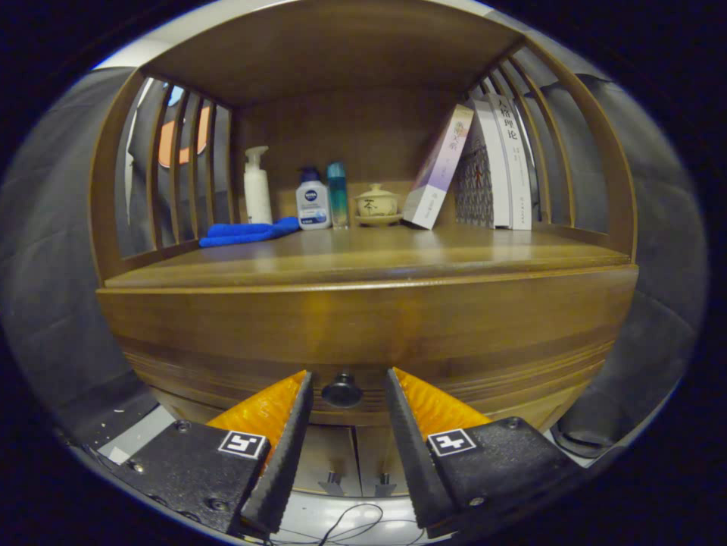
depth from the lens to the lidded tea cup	38.9 centimeters
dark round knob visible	yes
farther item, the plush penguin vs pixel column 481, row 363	not in the image
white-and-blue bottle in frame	yes
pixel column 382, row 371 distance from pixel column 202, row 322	12.9 centimeters
